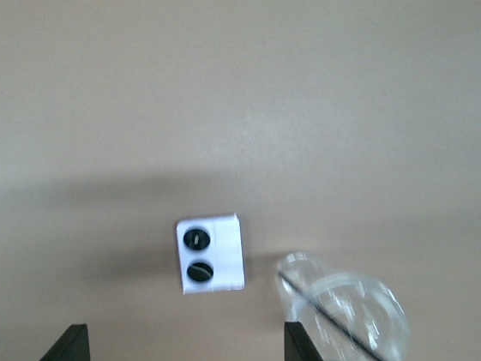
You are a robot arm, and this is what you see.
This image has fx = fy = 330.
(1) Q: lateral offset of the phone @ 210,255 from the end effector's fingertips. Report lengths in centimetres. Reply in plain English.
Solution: Something like 1.5 cm right.
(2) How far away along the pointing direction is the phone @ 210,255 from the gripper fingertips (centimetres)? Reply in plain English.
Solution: About 22.8 cm, forward only.
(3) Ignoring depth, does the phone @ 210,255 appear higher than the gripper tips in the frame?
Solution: Yes.
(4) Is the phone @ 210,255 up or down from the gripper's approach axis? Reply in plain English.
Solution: It's down in the gripper's frame.
